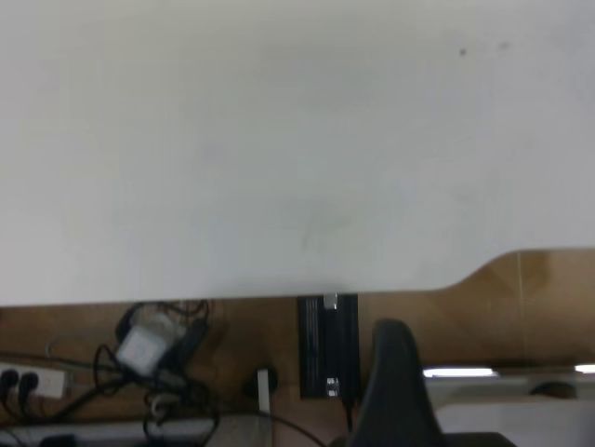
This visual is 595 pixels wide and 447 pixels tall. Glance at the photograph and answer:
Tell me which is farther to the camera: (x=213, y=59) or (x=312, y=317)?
(x=312, y=317)

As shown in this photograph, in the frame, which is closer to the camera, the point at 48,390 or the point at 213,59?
the point at 213,59

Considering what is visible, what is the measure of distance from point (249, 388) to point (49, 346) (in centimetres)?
43.9

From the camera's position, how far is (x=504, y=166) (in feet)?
1.272

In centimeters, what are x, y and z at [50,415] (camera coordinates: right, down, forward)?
(-54.0, 39.6, 122.7)

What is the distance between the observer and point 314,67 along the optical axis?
39.3 centimetres

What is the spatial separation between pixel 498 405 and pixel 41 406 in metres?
0.929

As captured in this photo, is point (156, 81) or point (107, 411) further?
point (107, 411)

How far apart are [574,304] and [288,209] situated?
105.5 centimetres

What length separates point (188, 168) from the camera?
1.280 feet

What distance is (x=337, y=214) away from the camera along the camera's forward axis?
1.271ft

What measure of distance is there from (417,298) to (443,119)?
88.7 centimetres

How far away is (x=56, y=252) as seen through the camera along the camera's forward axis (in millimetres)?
388

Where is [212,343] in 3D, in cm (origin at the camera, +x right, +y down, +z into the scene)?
(-19.6, 24.2, 122.5)

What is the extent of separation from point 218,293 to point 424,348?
0.927 metres

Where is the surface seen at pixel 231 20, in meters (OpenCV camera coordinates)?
(-0.050, -0.145, 0.395)

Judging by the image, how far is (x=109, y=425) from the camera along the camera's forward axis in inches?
46.85

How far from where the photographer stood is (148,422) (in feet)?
3.885

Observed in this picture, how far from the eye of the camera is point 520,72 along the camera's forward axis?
15.39 inches

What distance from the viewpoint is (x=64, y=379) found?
121.9 cm

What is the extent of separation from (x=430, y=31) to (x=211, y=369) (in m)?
0.979
